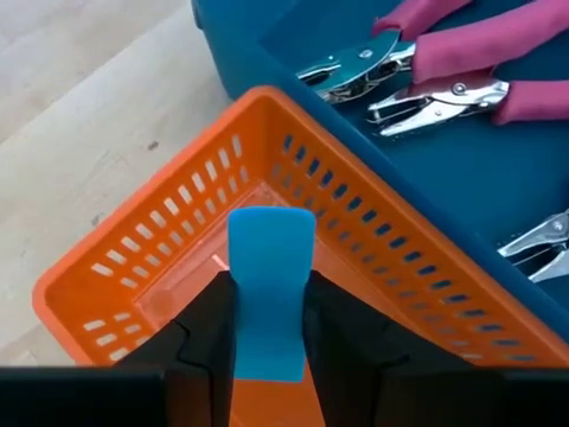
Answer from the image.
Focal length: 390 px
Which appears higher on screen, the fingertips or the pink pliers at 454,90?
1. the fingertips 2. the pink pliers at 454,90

2.

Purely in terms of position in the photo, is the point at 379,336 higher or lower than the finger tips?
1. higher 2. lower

2.

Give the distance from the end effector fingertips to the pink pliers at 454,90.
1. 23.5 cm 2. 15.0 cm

2.

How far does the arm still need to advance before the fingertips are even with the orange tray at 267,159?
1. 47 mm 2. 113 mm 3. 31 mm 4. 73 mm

4.

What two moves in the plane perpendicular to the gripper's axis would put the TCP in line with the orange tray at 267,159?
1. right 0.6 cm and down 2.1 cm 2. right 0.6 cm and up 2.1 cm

2.

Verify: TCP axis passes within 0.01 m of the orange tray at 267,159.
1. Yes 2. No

2.

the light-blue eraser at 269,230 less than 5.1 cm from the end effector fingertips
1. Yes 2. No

1.

